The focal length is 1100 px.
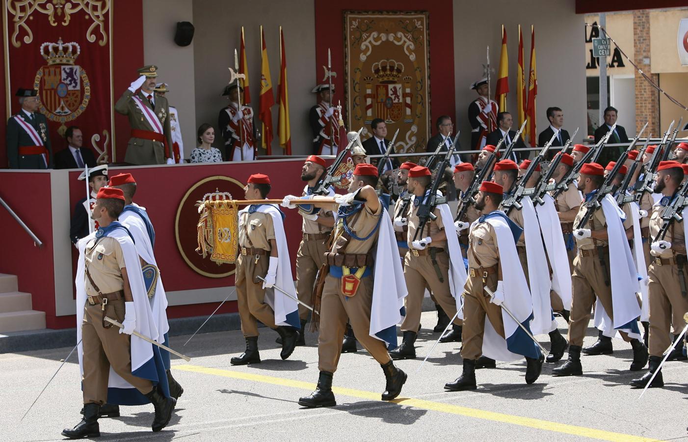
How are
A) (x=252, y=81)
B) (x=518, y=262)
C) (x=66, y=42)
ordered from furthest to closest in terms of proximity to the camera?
(x=252, y=81)
(x=66, y=42)
(x=518, y=262)

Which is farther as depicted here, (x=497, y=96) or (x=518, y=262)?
(x=497, y=96)

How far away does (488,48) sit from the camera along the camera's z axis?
18875mm

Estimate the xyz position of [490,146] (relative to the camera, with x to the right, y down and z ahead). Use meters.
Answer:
(1.95, -0.99, 14.62)

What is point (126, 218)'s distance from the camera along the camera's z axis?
28.1ft

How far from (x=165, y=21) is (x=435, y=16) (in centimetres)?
594

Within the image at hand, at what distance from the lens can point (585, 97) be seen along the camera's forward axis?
21422mm

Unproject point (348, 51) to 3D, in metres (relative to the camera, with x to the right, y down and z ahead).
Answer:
(0.08, -2.85, 18.55)

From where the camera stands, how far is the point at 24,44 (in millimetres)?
14266

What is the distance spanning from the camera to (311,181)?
39.9 feet

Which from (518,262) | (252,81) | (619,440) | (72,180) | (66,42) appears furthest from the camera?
(252,81)

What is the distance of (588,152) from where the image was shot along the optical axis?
44.6 feet

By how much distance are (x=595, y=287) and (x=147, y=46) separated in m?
7.64

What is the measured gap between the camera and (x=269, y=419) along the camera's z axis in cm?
837

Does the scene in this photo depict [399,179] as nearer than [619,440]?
No

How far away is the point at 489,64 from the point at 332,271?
11.6 metres

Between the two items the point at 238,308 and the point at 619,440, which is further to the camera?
the point at 238,308

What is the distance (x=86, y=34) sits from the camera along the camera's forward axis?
579 inches

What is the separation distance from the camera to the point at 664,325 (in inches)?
366

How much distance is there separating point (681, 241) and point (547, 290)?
1.33m

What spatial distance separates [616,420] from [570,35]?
1417 cm

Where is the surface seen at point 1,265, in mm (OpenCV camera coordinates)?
(-4064, 527, 13070)

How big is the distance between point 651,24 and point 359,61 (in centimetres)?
1819
